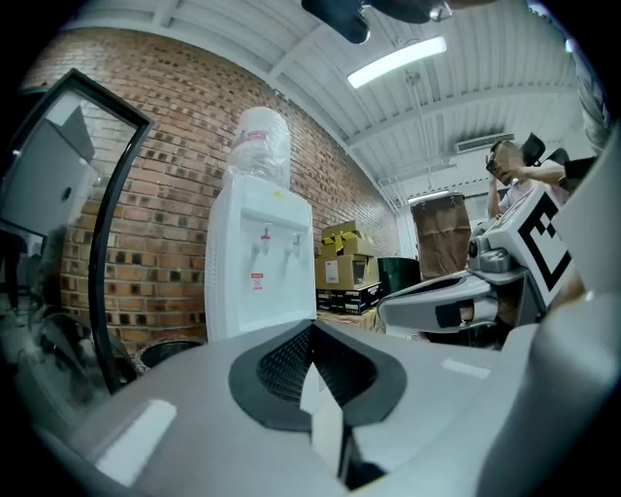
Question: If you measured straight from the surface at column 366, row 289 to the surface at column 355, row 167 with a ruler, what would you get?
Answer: 2.21 meters.

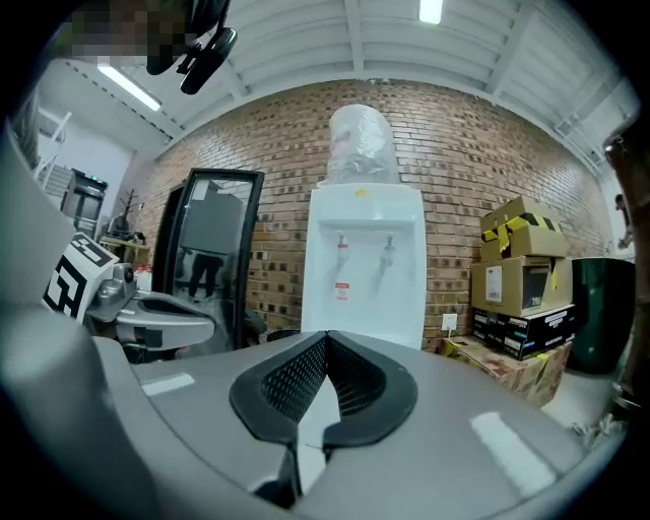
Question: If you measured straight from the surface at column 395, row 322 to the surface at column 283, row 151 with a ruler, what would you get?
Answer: 1.20 meters.

